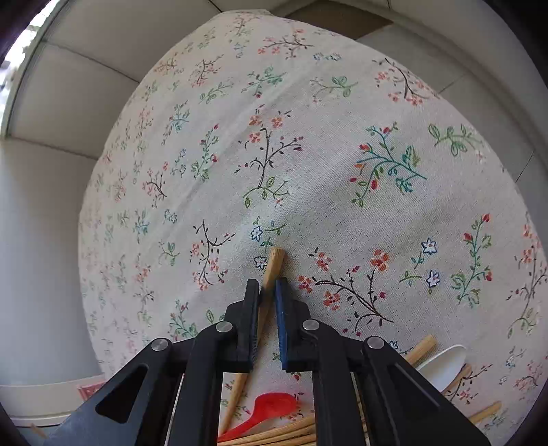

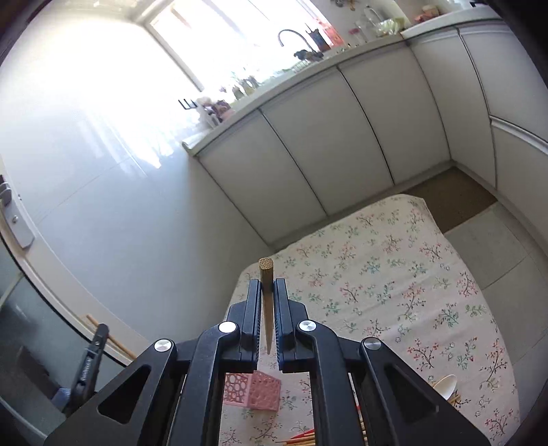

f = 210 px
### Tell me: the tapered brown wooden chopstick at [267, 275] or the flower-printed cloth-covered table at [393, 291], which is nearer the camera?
tapered brown wooden chopstick

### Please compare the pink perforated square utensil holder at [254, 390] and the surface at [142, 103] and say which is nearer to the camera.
pink perforated square utensil holder at [254, 390]

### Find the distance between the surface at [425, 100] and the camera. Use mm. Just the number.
635

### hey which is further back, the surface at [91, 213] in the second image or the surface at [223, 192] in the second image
surface at [223, 192] in the second image

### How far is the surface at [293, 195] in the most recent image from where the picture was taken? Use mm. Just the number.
1054

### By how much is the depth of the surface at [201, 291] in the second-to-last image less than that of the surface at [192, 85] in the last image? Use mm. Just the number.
1133

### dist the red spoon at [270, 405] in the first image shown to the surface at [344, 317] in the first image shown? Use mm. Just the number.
78

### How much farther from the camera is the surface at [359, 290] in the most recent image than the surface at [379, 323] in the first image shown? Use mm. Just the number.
316

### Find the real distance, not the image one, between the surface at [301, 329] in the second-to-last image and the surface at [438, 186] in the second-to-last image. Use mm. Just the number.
102

